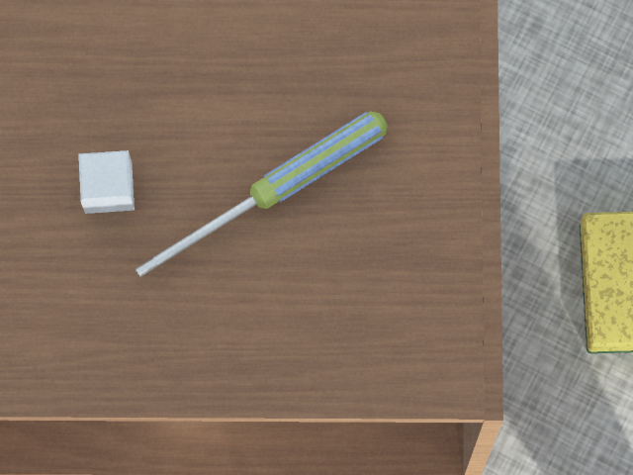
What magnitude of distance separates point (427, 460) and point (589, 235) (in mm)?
414

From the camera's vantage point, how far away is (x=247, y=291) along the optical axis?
3.723 feet

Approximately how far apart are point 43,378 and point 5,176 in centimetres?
10.0

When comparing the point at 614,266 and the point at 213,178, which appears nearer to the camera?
the point at 213,178

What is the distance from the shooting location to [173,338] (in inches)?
44.46

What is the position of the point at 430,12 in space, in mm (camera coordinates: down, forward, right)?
(-109, 1169, 56)

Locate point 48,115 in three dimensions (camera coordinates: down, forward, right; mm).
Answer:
(-59, 1157, -129)

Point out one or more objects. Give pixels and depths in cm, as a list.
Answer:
- screwdriver [291, 177]: 113.4 cm

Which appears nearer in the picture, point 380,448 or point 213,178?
point 213,178

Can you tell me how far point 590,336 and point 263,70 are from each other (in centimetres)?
55.3

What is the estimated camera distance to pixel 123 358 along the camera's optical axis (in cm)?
112.7

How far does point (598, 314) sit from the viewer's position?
1.652m

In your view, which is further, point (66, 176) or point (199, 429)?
point (199, 429)

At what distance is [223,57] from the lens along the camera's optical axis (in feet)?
3.817

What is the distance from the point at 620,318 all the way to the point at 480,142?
1.724 ft

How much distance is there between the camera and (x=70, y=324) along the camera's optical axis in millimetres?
1131

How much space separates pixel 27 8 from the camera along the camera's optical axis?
46.07 inches

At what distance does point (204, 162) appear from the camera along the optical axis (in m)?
1.150
